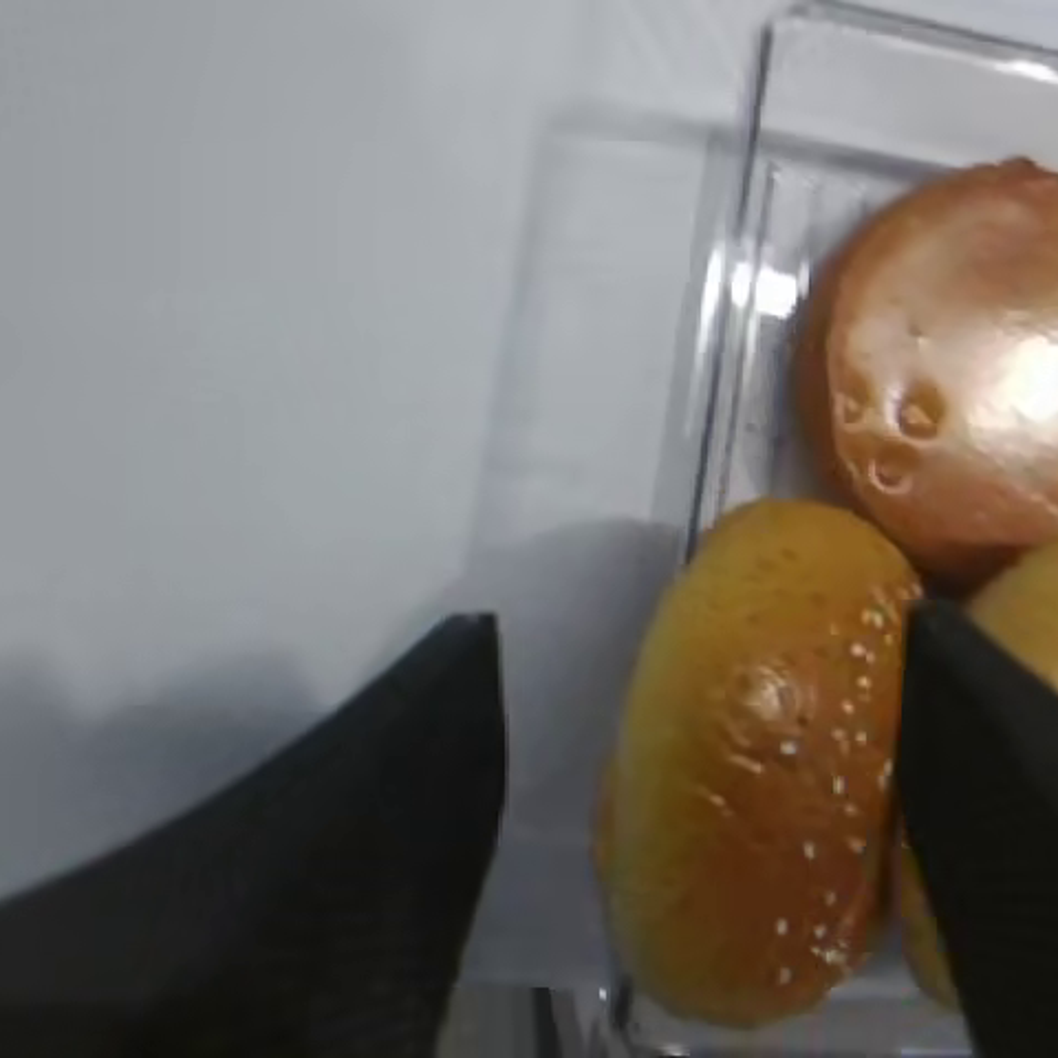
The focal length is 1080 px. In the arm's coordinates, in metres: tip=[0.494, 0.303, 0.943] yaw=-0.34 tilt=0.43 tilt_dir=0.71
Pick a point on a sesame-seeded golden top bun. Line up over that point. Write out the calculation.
Sesame-seeded golden top bun: at (759, 783)
Going straight down, the gripper lands at: (634, 664)
Gap right in the picture: about 0.017 m
Gap up in the picture: about -0.017 m
Picture right, in the arm's axes = (cos(yaw), sin(yaw)) = (cos(-0.34), sin(-0.34)) = (0.943, -0.333)
Picture up, in the arm's axes = (-sin(yaw), cos(yaw)) = (0.333, 0.943)
Move = gap right * picture right + gap up * picture up = 0.017 * (0.943, -0.333) + (-0.017) * (0.333, 0.943) = (0.010, -0.022) m
New position = tip + move = (0.494, 0.303) + (0.010, -0.022) = (0.504, 0.281) m
Length of the move = sqrt(0.010^2 + (-0.022)^2) = 0.024 m
Lined up already (within 0.02 m)? 0.024 >= 0.02, so no
